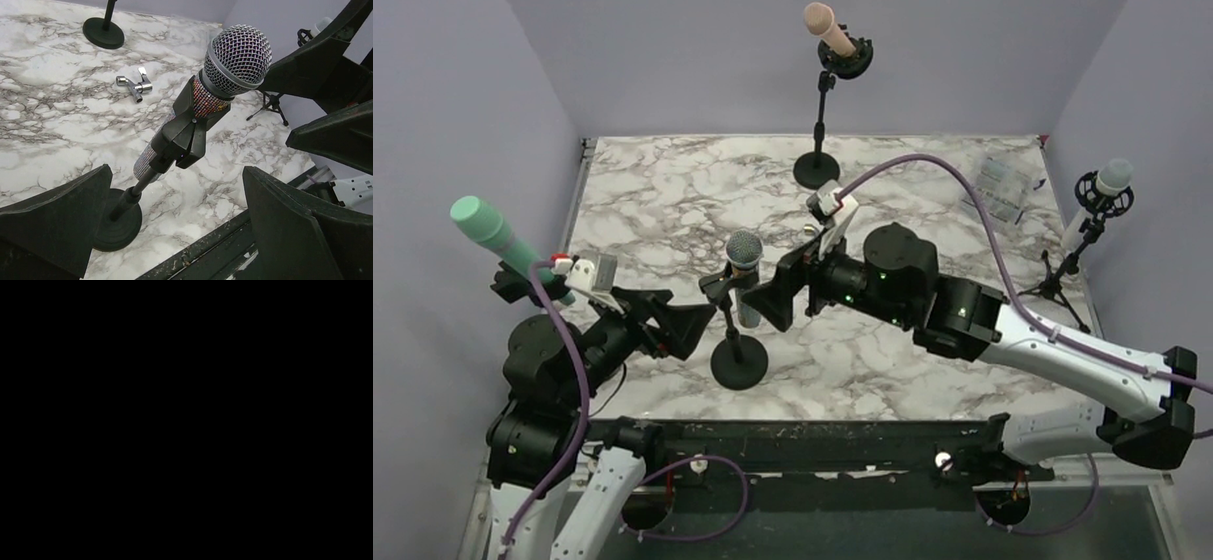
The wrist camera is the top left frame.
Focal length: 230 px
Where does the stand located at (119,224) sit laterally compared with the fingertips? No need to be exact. 11 centimeters left
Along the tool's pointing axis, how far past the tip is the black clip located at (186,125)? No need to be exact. ~4 centimeters
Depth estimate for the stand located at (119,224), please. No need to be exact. ~40 centimeters
